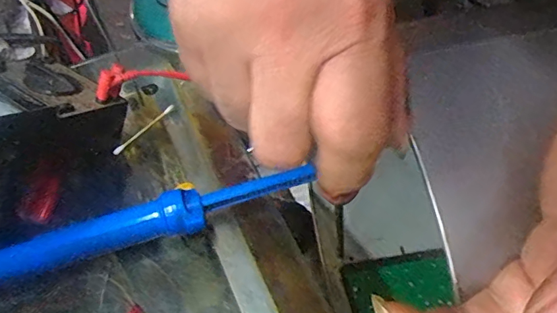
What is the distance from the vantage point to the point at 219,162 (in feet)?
1.343

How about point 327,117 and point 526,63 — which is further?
point 526,63

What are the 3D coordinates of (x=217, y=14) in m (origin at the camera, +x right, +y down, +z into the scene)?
(-0.022, -0.051, 0.165)

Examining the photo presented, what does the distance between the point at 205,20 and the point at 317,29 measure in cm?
4.1

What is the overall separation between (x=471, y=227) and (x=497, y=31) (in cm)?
10.5

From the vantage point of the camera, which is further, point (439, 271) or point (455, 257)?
point (439, 271)

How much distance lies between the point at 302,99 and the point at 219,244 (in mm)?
226

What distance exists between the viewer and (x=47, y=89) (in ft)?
1.236

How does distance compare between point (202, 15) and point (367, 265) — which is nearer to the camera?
point (202, 15)

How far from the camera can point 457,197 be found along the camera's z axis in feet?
0.656

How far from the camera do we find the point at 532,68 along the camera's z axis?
0.758 feet

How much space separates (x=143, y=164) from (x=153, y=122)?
0.139ft

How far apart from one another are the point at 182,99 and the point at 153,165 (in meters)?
0.072

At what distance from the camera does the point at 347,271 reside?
465mm

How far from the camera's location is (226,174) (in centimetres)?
40.4

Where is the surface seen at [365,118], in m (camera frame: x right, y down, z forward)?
(0.028, -0.013, 0.157)

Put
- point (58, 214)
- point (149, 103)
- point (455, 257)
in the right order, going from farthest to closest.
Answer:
point (149, 103) → point (58, 214) → point (455, 257)

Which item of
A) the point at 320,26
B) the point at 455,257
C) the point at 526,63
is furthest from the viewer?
the point at 526,63

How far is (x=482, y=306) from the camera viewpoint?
0.187 meters

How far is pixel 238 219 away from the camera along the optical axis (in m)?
0.378

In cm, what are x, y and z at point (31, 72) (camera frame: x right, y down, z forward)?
(-21.6, -7.3, 39.1)

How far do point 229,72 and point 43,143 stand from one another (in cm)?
24.7

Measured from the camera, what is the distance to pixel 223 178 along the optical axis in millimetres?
401
